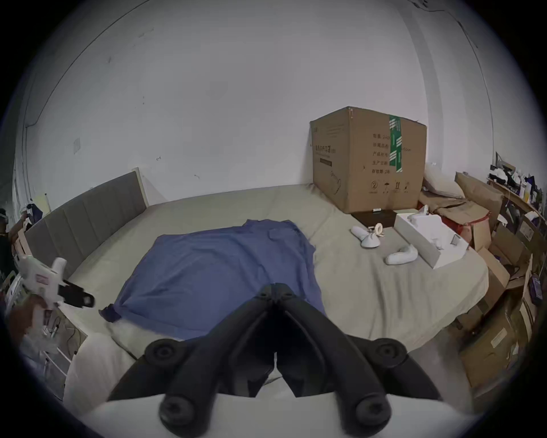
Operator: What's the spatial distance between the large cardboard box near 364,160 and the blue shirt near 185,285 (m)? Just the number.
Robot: 0.83
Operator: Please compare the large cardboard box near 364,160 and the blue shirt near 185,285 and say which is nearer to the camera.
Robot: blue shirt
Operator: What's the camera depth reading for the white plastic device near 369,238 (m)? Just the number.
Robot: 0.48
